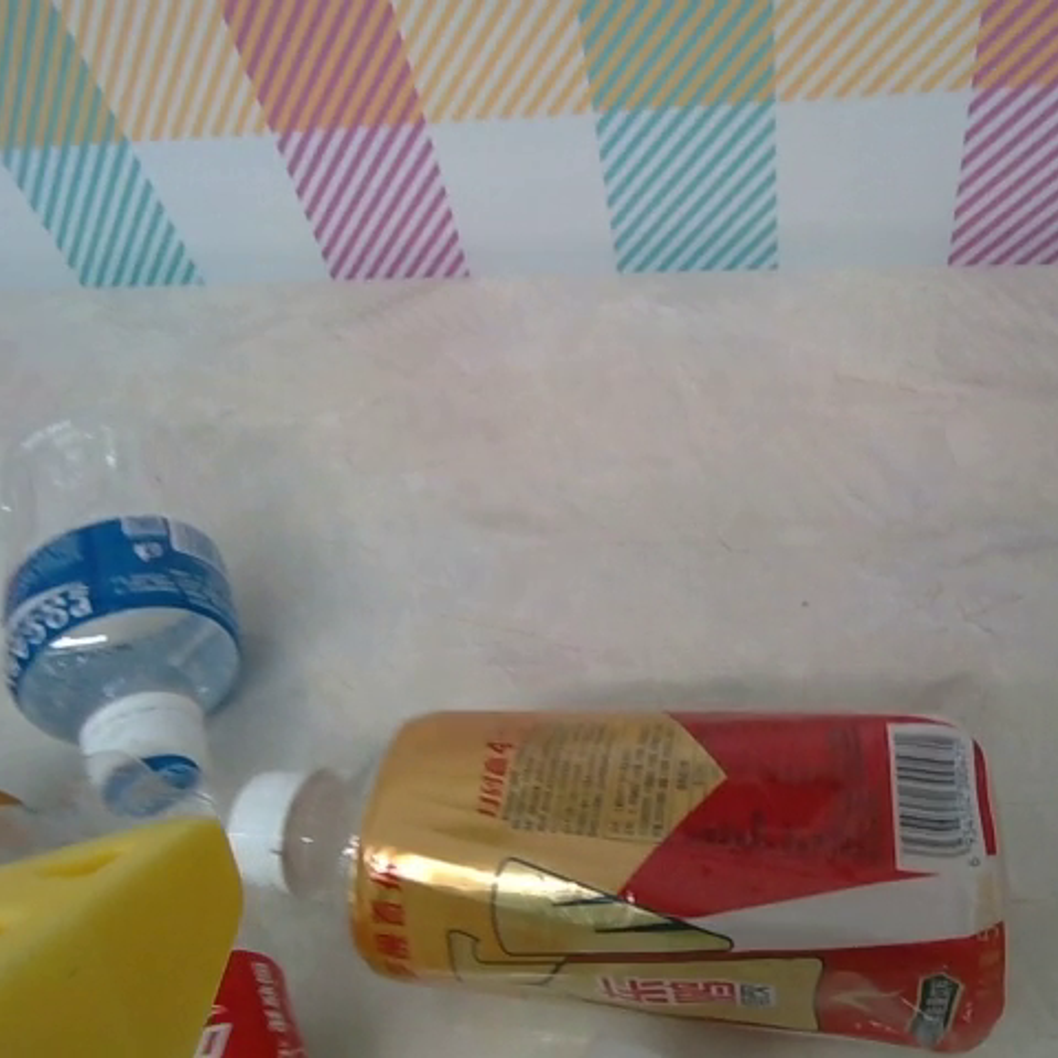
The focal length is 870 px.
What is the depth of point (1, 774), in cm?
28.8
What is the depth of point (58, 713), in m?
0.262
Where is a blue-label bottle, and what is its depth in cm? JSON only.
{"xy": [122, 618], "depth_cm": 25.8}
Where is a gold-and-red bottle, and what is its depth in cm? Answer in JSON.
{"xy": [684, 871], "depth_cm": 17.6}
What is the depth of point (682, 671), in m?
0.286
